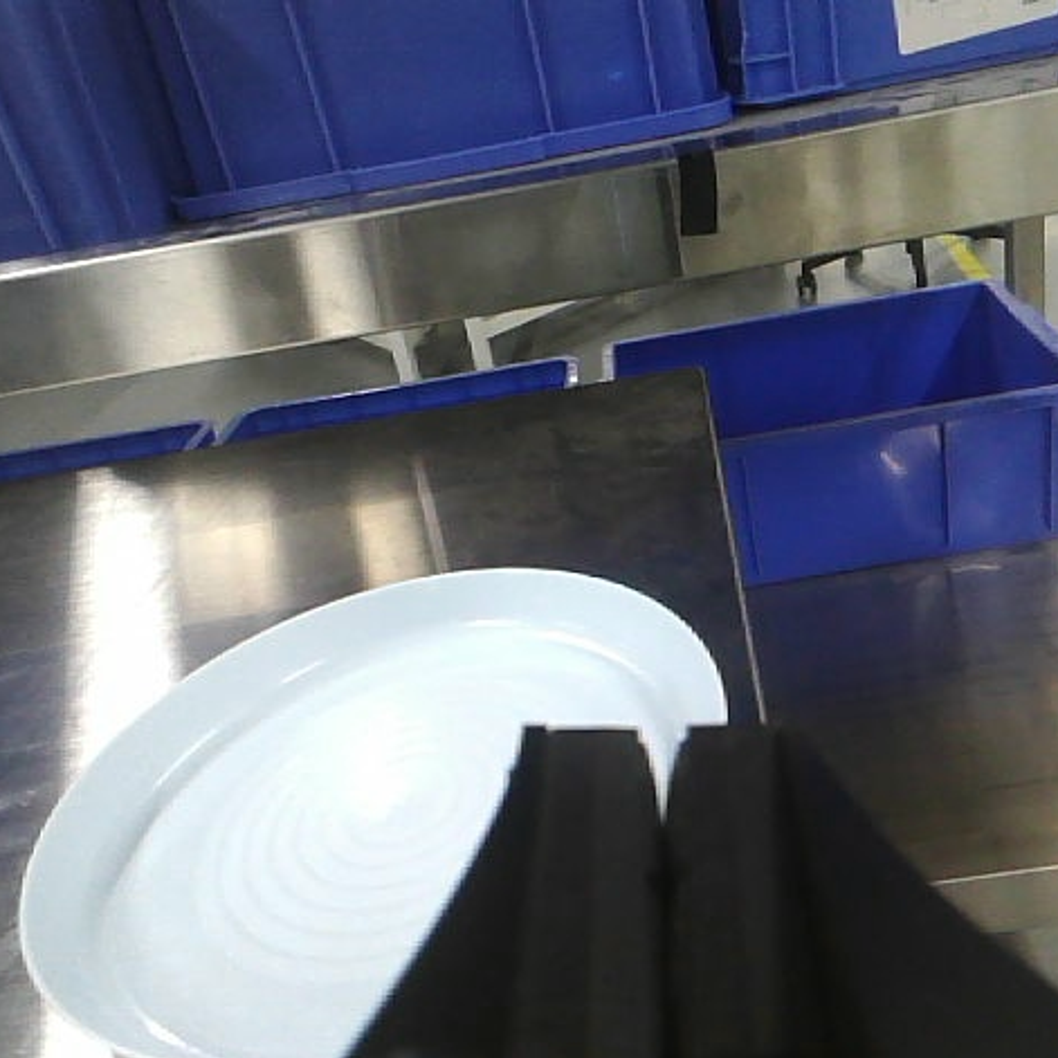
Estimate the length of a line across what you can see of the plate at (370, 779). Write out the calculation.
Actual size ~ 18.0 cm
Edge pixels: (77, 1024), (607, 583)
Size in pixels = sqrt((607 - 77)**2 + (1024 - 583)**2) = 689 px
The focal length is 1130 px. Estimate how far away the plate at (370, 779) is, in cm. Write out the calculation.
Depth = focal length * actual size / size in pixels = 1130 * 18.0 / 689 = 29.5 cm
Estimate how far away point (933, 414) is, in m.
1.05
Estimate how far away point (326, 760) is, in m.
0.34
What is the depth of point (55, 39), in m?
0.60
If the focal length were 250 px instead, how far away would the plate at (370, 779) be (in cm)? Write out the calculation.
Depth = focal length * actual size / size in pixels = 250 * 18.0 / 689 = 6.5 cm
